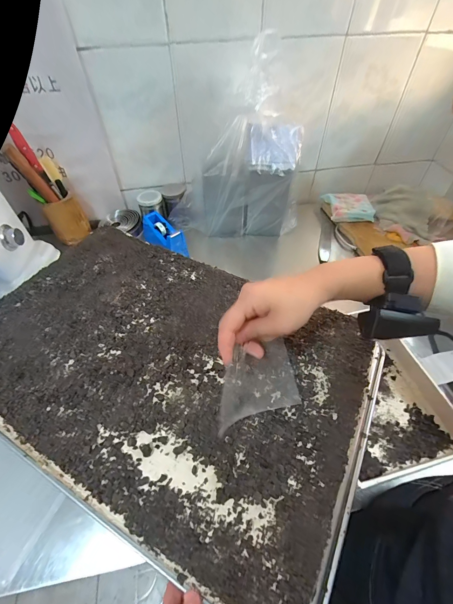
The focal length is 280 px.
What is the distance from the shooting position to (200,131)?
71.7cm

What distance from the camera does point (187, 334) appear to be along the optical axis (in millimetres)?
396

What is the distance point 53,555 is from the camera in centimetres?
37.8

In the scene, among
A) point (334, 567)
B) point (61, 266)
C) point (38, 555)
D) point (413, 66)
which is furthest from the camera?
point (413, 66)

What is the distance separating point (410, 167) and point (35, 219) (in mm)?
1153

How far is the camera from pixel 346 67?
0.675 metres

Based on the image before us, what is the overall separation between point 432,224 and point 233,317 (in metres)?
0.785

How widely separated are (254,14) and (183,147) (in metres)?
0.311

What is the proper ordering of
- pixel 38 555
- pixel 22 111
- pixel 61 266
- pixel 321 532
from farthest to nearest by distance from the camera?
pixel 22 111 → pixel 61 266 → pixel 38 555 → pixel 321 532

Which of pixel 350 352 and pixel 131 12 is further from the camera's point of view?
pixel 131 12

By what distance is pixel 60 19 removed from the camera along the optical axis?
0.530 metres

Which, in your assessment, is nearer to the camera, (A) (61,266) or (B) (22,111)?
(A) (61,266)

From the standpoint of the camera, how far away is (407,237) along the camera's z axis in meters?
0.757

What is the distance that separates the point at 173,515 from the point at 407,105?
1074mm

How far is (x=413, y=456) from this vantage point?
440 mm

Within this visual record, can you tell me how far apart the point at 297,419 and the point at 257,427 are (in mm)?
48

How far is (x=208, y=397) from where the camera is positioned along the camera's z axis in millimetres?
339

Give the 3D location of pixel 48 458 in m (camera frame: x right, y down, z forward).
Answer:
(-0.194, 0.171, 0.302)

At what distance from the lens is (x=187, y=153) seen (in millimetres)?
755

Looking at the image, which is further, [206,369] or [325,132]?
[325,132]

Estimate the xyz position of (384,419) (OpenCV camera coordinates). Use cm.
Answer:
(27.4, 20.5, 48.2)

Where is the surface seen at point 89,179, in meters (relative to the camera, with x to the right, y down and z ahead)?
(-0.369, -0.328, 0.757)

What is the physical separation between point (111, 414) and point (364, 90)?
0.932 meters
